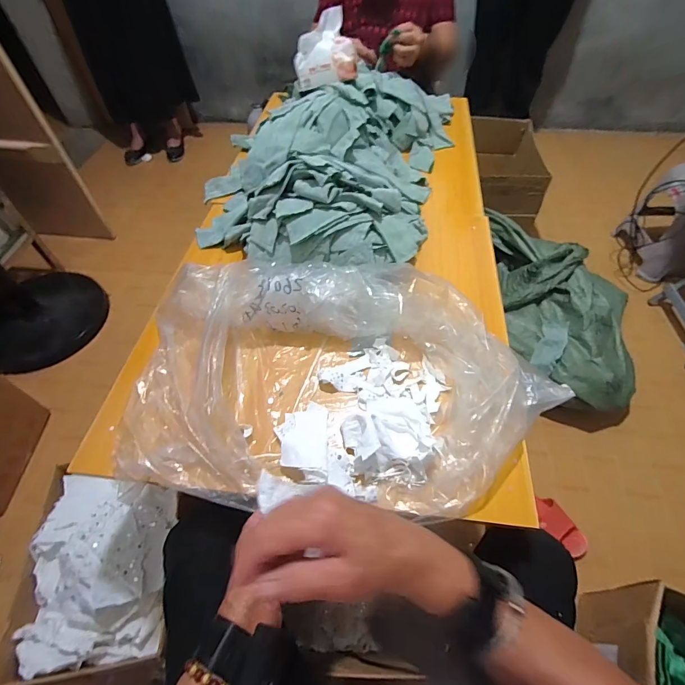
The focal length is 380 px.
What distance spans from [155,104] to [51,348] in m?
1.13

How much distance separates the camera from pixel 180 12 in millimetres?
1471

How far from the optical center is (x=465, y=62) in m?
1.54

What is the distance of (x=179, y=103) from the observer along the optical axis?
1718 mm

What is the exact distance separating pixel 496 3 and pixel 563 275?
1.10 metres

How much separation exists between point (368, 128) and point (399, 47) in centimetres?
41.4

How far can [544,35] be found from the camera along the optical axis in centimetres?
145.3

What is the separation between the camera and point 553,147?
159.2 cm

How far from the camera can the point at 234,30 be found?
1.60m

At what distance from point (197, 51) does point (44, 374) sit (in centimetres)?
142.4

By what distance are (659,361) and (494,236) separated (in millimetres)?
602

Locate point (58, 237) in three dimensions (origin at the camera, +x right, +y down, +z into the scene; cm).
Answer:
(-96.3, -35.5, 129.3)

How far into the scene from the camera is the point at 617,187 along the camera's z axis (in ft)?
4.86

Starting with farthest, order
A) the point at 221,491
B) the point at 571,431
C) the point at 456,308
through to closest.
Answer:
the point at 571,431 → the point at 456,308 → the point at 221,491

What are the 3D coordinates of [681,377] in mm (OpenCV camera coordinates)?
(966, 100, 1086)

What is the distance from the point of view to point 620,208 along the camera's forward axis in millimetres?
1472

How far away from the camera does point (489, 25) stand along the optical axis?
4.706ft

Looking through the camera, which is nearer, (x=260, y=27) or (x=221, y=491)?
(x=221, y=491)

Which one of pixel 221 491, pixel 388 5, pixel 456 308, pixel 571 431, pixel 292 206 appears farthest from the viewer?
pixel 388 5

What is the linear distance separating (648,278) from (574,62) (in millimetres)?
1008

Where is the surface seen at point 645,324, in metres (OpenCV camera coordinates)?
(0.940, -0.057, 1.182)

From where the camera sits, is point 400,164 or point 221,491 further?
point 400,164

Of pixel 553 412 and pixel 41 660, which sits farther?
pixel 553 412
